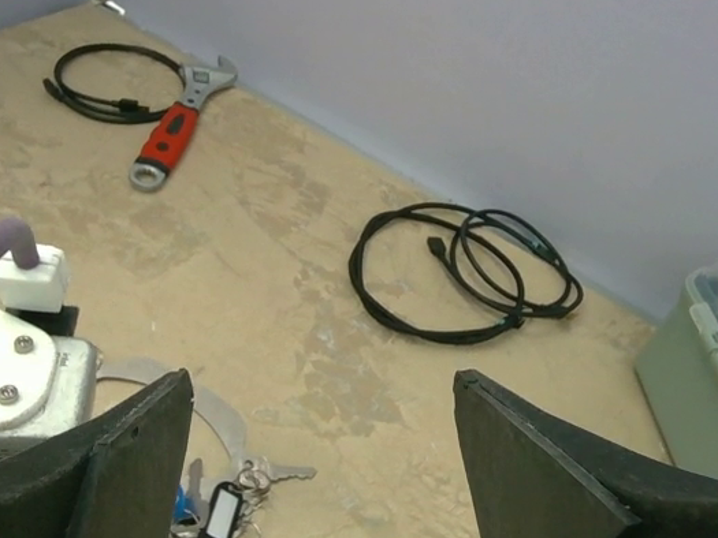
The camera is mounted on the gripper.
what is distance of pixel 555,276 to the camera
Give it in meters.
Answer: Approximately 0.625 meters.
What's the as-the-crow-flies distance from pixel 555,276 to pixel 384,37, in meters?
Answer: roughly 0.309 meters
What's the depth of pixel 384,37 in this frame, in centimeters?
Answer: Somewhere near 62.8 centimeters.
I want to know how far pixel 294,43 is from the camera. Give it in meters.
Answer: I'd say 0.683 meters.
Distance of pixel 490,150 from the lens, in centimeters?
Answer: It's about 64.2 centimeters away.
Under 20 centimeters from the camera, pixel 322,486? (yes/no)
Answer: no
